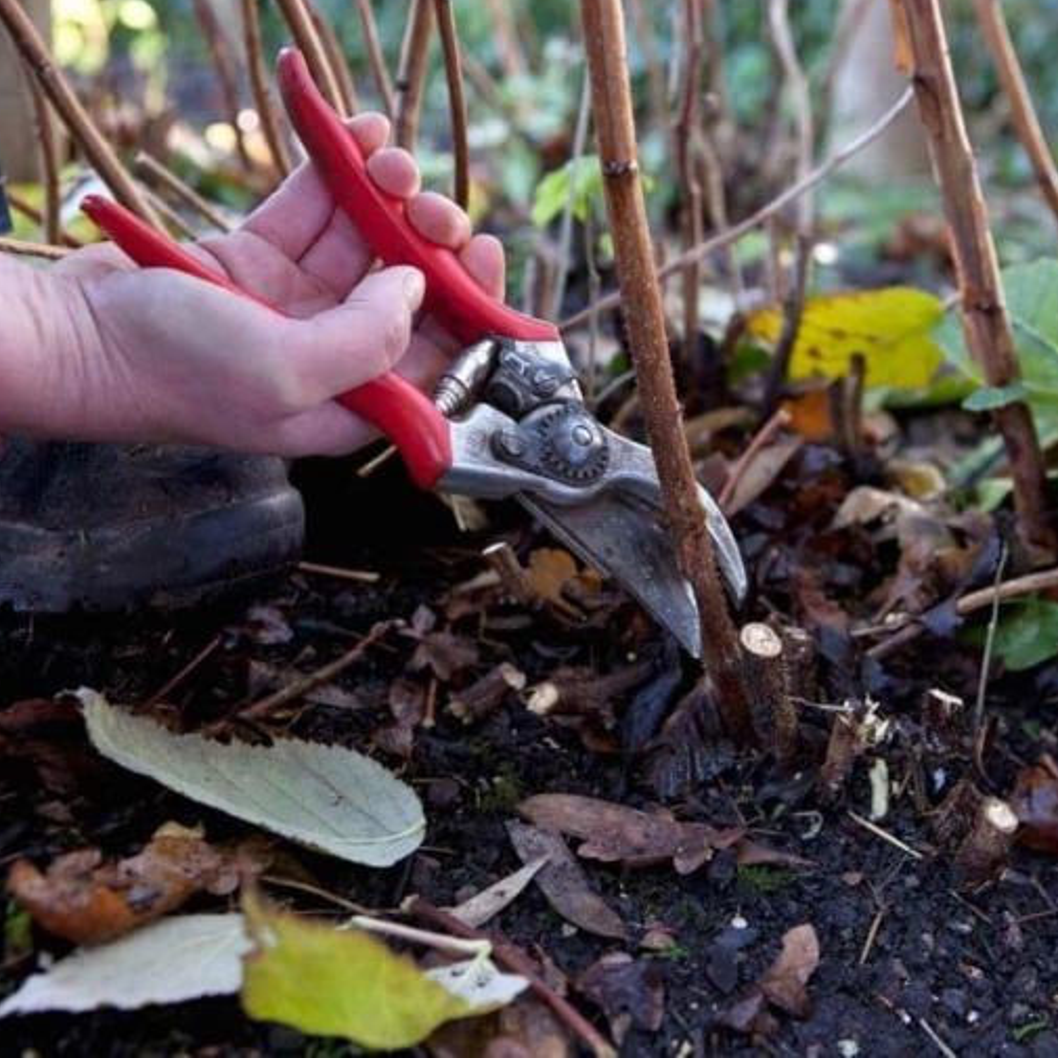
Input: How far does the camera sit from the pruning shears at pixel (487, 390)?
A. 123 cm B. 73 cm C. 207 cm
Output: B.
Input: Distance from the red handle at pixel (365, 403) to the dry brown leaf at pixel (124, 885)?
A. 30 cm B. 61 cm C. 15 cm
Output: C.
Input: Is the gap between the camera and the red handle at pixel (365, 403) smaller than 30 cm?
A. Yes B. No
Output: B.
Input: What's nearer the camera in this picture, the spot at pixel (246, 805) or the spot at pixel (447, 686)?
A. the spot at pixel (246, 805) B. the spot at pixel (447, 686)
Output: A.
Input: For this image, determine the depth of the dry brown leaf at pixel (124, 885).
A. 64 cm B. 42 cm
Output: A.
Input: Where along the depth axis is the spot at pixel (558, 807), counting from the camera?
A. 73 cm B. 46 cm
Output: A.
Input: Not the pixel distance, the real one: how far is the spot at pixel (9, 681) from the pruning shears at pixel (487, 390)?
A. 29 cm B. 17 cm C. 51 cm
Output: B.
